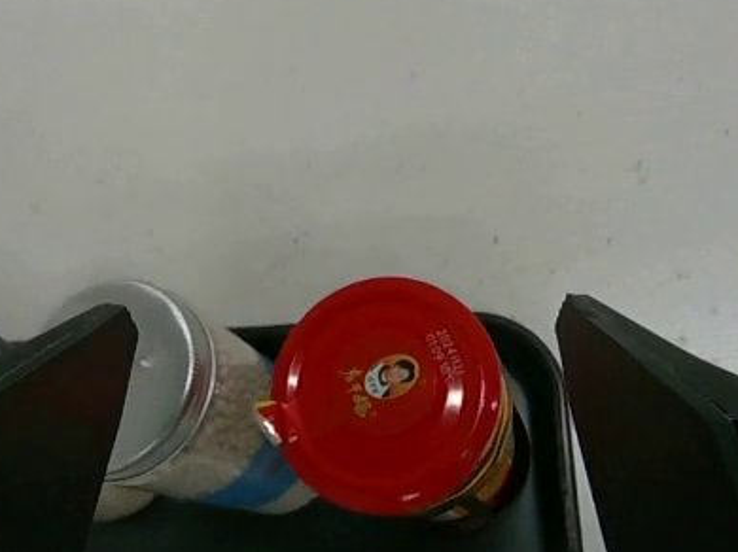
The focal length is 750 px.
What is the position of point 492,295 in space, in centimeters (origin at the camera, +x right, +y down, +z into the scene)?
(5.8, 0.9, 35.1)

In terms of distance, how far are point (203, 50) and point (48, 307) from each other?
0.179 metres

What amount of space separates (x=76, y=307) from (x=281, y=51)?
0.849 feet

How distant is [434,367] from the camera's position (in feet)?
0.675

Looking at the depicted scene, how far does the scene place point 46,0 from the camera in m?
0.508

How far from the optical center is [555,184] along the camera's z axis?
36.4 cm

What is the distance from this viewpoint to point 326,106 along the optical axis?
41.4 centimetres

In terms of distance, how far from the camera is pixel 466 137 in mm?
385

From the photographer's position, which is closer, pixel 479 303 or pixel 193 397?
pixel 193 397

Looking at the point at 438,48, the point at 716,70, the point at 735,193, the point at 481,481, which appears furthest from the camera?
the point at 438,48

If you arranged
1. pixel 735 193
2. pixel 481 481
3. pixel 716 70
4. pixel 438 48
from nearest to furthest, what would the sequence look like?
pixel 481 481, pixel 735 193, pixel 716 70, pixel 438 48

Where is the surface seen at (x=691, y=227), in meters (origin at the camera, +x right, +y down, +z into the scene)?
(0.148, -0.022, 0.340)

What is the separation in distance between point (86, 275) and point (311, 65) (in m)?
0.174

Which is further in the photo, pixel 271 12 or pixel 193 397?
pixel 271 12

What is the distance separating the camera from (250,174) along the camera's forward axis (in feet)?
1.345

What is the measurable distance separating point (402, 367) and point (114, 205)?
275 mm

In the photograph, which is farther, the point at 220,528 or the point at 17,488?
the point at 220,528

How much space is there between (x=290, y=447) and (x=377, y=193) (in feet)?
0.661

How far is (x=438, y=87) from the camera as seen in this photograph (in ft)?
1.316

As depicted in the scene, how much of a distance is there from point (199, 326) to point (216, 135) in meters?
0.229

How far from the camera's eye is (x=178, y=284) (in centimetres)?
39.5

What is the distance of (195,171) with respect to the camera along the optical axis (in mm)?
420

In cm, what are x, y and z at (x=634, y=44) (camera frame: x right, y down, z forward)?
(13.9, -12.2, 38.1)
